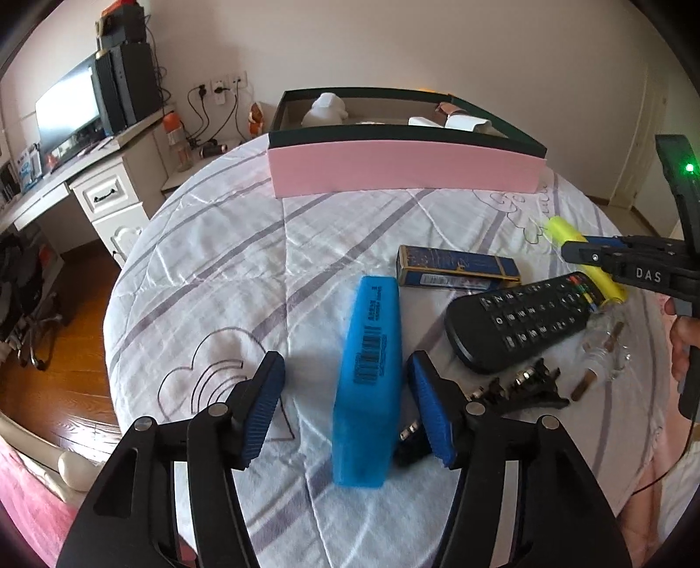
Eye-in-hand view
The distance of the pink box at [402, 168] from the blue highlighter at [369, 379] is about 18.0 cm.
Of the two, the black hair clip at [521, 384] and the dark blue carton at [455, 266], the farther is the dark blue carton.
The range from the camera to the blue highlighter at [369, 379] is 9.5 cm.
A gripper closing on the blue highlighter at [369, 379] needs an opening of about 2.4 cm.
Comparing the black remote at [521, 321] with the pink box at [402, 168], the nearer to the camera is the black remote.
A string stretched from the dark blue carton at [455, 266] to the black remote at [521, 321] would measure 4.8 cm.
